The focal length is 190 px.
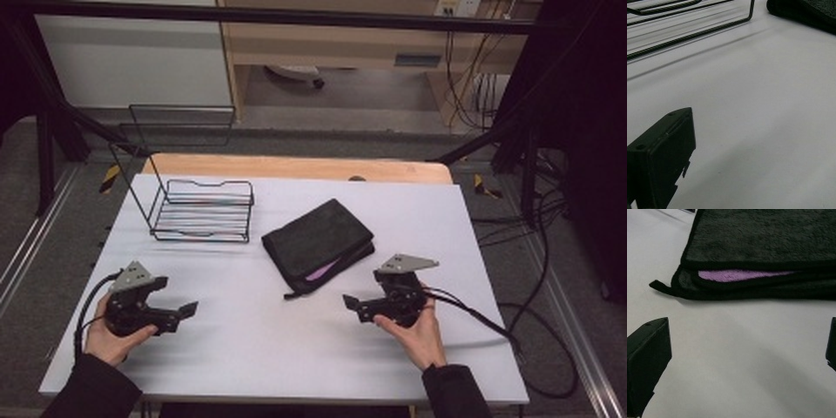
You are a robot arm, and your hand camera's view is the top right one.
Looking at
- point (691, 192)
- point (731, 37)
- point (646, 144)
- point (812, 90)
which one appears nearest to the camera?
point (646, 144)

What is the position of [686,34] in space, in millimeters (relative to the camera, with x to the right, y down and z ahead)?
(-50, -79, 221)

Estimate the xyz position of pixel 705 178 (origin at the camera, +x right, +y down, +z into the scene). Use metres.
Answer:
(-0.017, 0.050, 0.131)

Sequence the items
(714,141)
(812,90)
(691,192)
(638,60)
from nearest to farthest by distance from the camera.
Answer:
(691,192) < (714,141) < (812,90) < (638,60)

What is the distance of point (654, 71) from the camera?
0.188 m

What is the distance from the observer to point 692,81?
0.181 metres

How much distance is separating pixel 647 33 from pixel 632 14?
4.4 cm

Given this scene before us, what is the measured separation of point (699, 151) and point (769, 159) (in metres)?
0.051

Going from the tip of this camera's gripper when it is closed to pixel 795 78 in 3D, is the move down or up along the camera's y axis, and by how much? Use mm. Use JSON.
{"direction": "up", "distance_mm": 33}

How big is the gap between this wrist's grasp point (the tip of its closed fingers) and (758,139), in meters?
0.040

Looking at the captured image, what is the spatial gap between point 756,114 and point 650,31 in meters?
0.156

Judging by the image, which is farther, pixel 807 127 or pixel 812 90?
pixel 812 90

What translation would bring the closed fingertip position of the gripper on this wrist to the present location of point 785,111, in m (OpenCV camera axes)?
(0.023, -0.002, 0.050)

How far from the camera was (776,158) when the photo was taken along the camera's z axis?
0.137m

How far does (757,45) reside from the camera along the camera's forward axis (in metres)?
0.212

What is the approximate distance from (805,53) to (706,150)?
0.495 feet

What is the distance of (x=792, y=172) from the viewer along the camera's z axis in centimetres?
13.1

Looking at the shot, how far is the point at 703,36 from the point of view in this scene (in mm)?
220

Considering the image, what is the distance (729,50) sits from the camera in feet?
0.677

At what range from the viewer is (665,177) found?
0.236 ft

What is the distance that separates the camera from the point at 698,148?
143mm

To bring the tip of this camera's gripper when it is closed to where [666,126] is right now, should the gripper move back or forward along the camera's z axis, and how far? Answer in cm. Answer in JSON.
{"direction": "back", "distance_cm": 3.4}

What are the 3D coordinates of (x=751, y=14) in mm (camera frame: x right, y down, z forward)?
(26, -113, 236)

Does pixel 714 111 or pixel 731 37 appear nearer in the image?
pixel 714 111

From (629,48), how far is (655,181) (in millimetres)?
180

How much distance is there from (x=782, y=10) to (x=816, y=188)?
8.52 inches

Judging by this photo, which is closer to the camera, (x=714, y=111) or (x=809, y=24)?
(x=714, y=111)
